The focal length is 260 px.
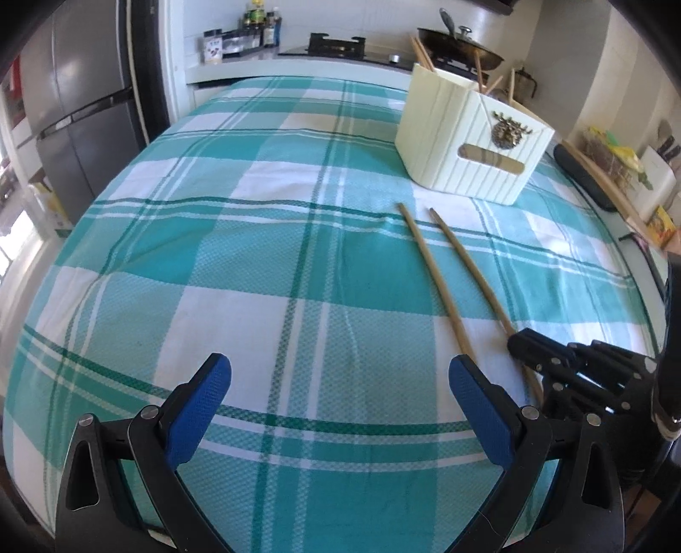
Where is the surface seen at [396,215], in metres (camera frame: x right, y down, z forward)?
(0.053, -0.061, 0.230)

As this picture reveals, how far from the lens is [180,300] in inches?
6.24

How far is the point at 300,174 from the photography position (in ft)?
0.828

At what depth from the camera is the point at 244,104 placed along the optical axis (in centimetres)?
38.1

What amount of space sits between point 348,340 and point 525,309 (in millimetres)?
163

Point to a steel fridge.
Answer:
(85,106)

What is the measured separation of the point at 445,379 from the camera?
0.492 feet

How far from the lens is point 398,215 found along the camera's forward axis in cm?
23.3

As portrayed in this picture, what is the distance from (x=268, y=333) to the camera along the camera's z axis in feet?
0.509

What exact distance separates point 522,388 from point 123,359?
0.925ft

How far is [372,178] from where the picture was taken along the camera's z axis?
26.2cm

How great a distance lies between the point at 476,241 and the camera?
22.8 centimetres

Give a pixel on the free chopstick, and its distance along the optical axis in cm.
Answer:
(435,272), 19.6 cm

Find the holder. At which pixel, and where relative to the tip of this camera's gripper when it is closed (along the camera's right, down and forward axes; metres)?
(467,141), offset (0.129, -0.175, 0.081)

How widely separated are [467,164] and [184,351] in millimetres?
303

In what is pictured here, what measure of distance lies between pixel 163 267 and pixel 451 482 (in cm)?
24.8

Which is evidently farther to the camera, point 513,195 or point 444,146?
point 513,195

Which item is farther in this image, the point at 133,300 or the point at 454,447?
the point at 133,300

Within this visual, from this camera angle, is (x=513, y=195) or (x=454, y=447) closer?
(x=454, y=447)

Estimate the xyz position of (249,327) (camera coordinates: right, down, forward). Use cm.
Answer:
(-5.5, 2.9, 15.6)

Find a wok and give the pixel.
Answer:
(459,47)
